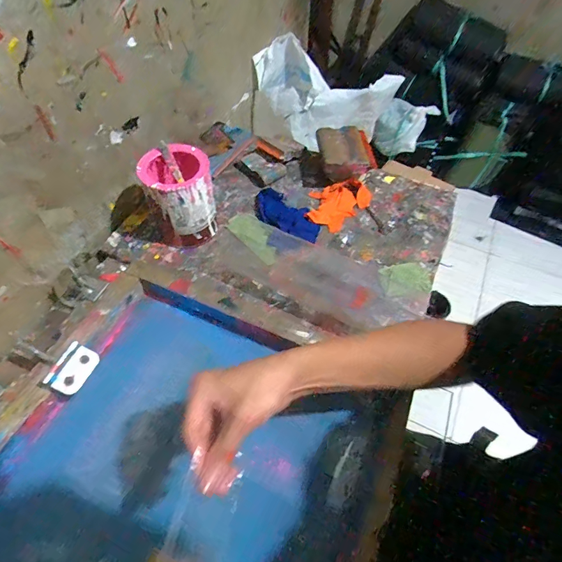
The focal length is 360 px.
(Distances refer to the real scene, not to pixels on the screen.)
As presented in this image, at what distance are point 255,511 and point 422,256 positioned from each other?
1.599ft

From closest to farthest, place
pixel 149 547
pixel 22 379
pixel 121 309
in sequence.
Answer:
pixel 149 547 < pixel 22 379 < pixel 121 309

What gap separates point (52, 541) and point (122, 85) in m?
0.630

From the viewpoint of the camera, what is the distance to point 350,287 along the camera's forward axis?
23.99 inches

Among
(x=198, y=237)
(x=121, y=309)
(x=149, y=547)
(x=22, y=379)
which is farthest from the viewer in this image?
(x=198, y=237)

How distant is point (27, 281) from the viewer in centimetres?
56.2

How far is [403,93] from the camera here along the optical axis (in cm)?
154.3

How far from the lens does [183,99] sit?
2.422 feet

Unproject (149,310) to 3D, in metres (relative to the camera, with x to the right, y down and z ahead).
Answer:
(-0.212, 0.048, 0.589)

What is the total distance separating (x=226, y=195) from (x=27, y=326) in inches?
16.23

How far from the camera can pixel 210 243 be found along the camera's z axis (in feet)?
2.160

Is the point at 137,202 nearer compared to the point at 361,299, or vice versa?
the point at 361,299

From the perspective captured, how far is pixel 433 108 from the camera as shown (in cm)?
164.1

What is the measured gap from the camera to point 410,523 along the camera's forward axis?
1.334ft

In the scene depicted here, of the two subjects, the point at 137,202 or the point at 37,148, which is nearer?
the point at 37,148

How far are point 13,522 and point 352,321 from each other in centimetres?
48.9

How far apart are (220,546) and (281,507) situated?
7.8 centimetres

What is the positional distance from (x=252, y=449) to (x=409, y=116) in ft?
5.413

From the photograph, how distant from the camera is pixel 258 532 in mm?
417

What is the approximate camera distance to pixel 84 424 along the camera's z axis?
47.9cm

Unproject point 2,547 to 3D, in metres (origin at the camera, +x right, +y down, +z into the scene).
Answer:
(-0.304, 0.292, 0.399)

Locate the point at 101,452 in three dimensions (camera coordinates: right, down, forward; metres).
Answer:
(-0.226, 0.216, 0.460)

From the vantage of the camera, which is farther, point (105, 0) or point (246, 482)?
point (105, 0)
